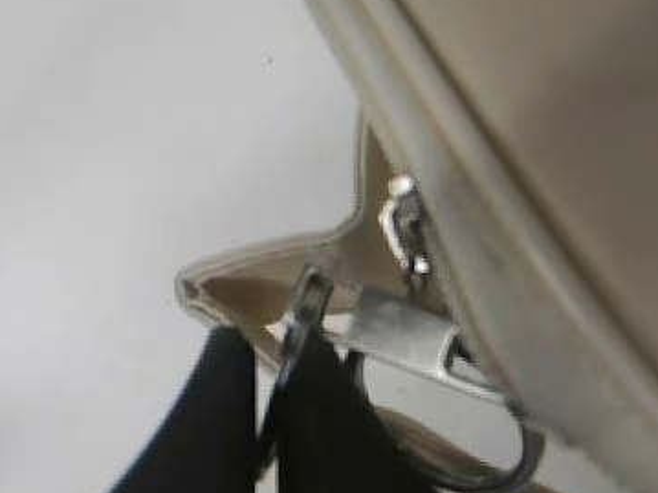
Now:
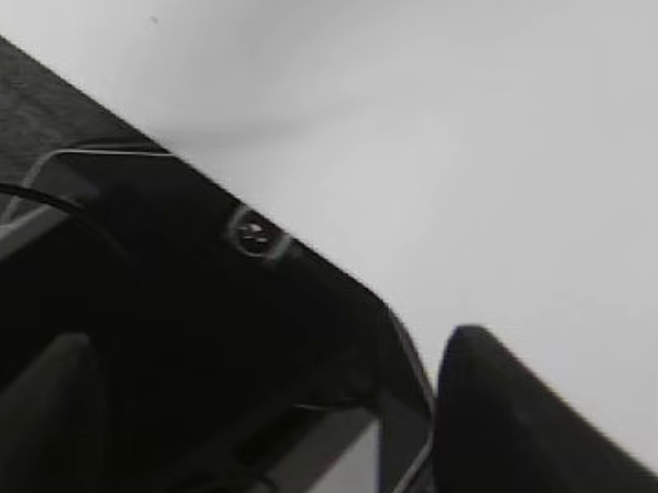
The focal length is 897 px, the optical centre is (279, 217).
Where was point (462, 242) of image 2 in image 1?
out of view
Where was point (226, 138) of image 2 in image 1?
out of view
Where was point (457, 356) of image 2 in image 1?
on the gripper
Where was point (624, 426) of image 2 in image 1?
out of view
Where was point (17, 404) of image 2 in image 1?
on the gripper
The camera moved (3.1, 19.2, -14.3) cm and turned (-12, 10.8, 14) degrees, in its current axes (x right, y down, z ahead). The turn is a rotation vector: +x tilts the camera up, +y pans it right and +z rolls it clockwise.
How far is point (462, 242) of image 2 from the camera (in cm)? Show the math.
Same point in image 1: out of view, so can't triangulate
Depth by eye ≈ 29.0 cm
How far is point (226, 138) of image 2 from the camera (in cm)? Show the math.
Same point in image 1: out of view, so can't triangulate
Depth by eye ≈ 31.4 cm
